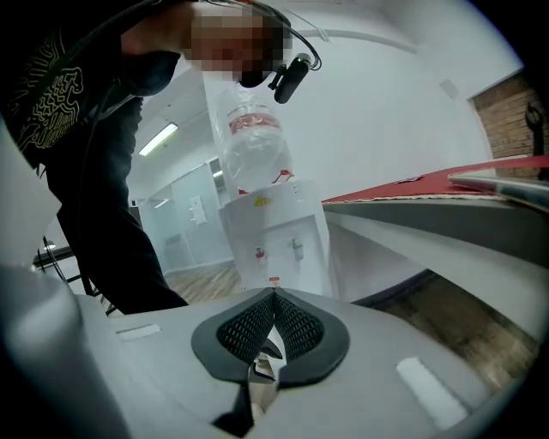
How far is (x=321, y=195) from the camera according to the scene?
0.641 m

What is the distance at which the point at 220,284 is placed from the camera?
6.217 ft

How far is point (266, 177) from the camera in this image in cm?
40.6

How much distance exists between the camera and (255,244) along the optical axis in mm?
368

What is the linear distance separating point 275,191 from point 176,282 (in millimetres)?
3359

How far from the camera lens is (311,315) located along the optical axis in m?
0.065

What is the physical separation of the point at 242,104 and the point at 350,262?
2.940ft

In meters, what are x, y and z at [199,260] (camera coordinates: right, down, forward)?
(-1.920, 1.024, 3.011)

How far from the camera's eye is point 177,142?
2.537 m

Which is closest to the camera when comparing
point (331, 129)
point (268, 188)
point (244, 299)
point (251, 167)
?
point (244, 299)

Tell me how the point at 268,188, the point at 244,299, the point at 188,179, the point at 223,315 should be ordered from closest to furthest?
the point at 223,315 < the point at 244,299 < the point at 268,188 < the point at 188,179

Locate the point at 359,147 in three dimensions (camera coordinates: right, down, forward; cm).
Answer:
(47.3, -40.6, 58.3)

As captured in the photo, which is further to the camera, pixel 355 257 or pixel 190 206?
pixel 190 206

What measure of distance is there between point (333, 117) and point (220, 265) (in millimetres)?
3094

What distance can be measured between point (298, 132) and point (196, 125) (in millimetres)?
3164

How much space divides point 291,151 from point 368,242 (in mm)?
655

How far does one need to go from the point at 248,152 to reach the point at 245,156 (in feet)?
0.051

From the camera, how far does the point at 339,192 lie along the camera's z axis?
62.8cm

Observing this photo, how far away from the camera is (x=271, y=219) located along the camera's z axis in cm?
35.0

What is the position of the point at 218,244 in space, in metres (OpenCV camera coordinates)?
(-1.305, 0.570, 2.887)

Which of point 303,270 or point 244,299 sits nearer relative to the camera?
point 244,299

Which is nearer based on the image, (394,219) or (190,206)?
(394,219)

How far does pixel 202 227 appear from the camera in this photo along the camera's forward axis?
9.491ft
